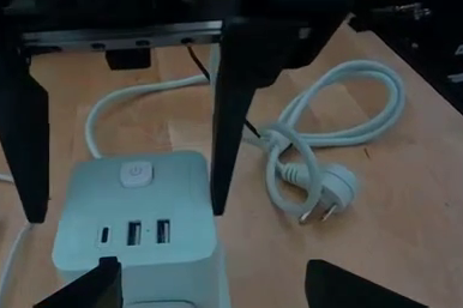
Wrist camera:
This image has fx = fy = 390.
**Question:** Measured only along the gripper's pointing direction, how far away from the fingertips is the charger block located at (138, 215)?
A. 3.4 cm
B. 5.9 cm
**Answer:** B.

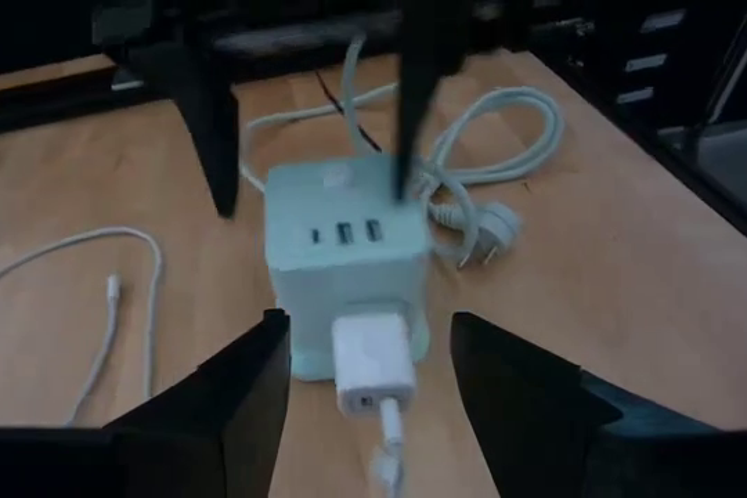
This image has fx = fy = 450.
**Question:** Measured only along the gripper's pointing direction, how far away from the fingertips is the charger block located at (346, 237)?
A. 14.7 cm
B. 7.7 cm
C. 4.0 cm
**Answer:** B.

